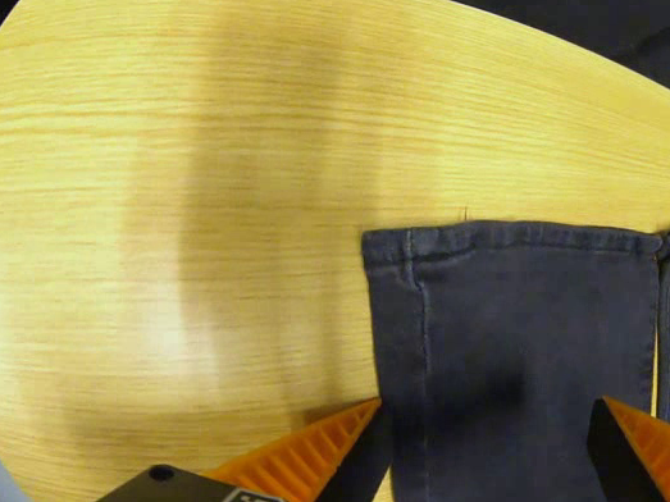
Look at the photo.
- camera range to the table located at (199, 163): 149 mm
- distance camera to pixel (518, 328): 178 mm
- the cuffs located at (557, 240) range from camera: 190 mm
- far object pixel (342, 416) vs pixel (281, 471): pixel (342, 416)
